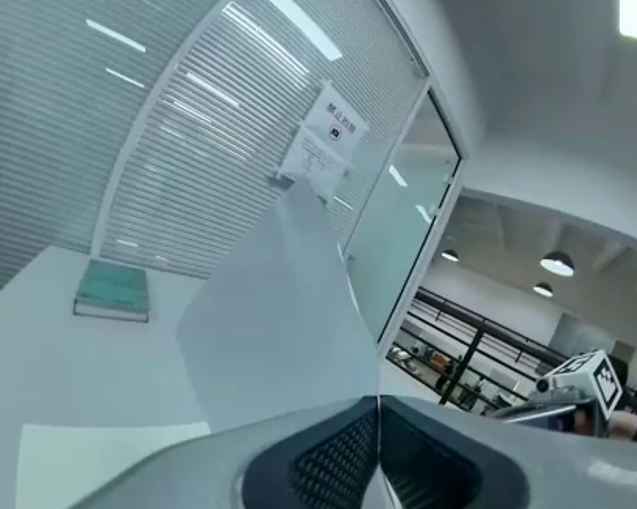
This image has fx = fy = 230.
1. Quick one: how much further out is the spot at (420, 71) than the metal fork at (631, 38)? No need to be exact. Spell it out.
can't see any metal fork
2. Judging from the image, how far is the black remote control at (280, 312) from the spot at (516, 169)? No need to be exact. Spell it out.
no black remote control visible
3. Give the pixel coordinates of any sheet.
(277, 316)
